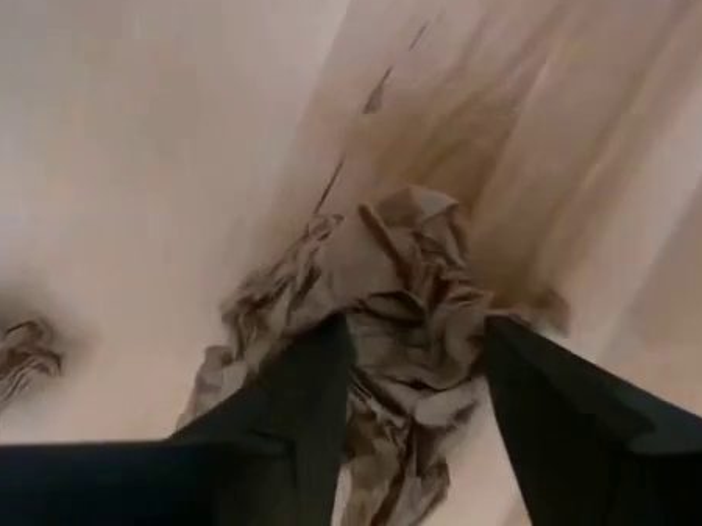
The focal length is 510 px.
(1) how far left right up down to get on the brown paper wad located at (395, 302)
(in centimeters) Leave out the unit. Count left and up as positive.
Solution: [0.6, 0.7]
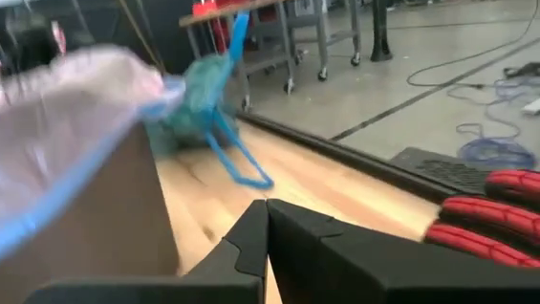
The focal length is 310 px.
(2) how far left right up down to get on the bin located at (72, 234)
(in centimeters) Leave out the unit. Use signs: + is left and up.
Solution: [13.3, -7.9]
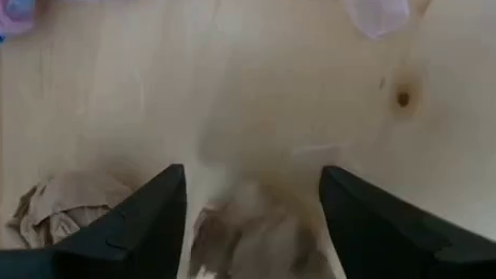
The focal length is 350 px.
(3) how far left right up down to get on the blurred brown paper wad
(in centimeters) Leave out the unit. Count left and up as positive.
Solution: [0.1, -2.3]
